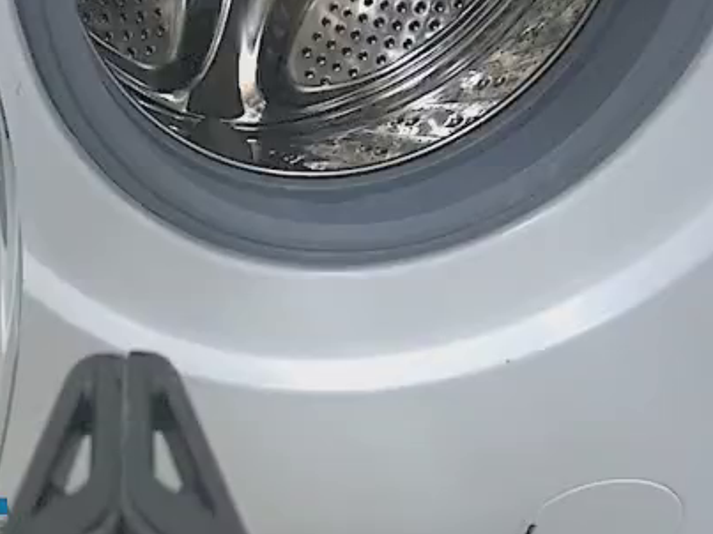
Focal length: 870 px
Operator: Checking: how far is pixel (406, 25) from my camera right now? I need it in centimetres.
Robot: ~83.1 centimetres
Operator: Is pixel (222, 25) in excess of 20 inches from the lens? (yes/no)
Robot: yes
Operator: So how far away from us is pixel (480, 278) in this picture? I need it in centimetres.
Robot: ~53.8 centimetres
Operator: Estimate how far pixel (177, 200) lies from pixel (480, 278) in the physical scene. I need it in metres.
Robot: ~0.183 metres
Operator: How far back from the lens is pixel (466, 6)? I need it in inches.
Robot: ~31.7 inches
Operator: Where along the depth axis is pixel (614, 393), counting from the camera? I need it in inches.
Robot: ~23.0 inches
